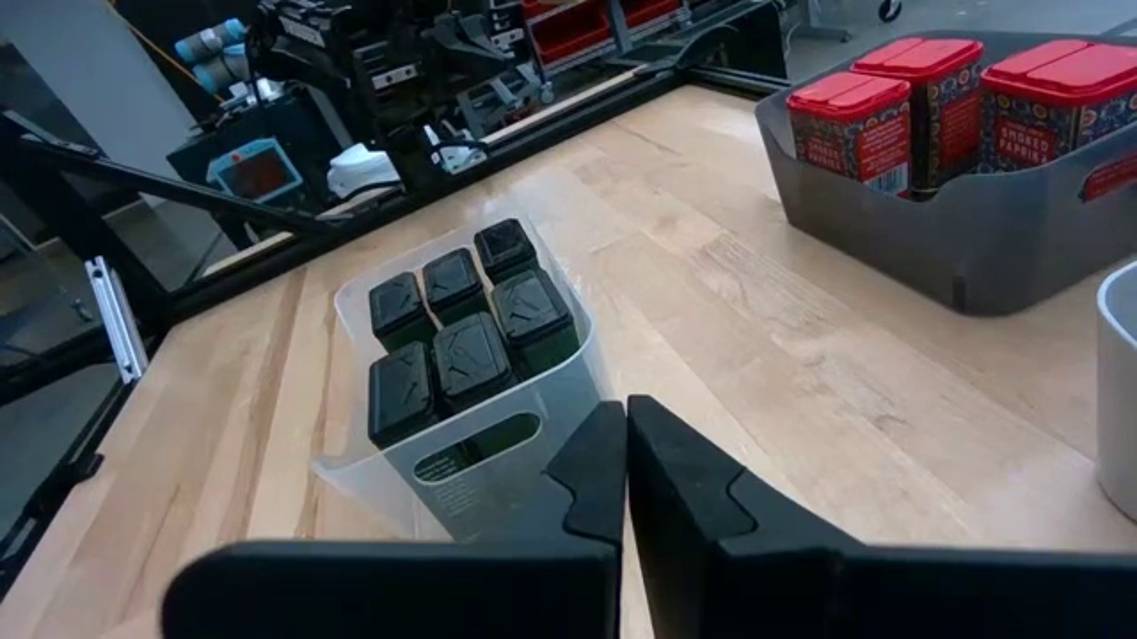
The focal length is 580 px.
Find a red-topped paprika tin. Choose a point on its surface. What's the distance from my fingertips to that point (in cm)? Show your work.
Where the fingertips would meet: pixel (630, 419), depth: about 10.9 cm
Red-topped paprika tin: pixel (850, 123), depth: about 32.1 cm
Forward = object depth - fingertip depth = 32.1 - 10.9 = 21.2 cm
Right of the fingertips: about 14.4 cm
Down from the fingertips: about -13.0 cm
Distance = sqrt(forward^2 + right^2 + down^2) = sqrt(21.2^2 + 14.4^2 + (-13.0)^2) = 28.7 cm
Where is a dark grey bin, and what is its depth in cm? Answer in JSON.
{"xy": [1004, 240], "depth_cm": 25.0}
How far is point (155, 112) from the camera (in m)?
4.162
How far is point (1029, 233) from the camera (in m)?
0.247
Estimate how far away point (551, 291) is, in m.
0.278
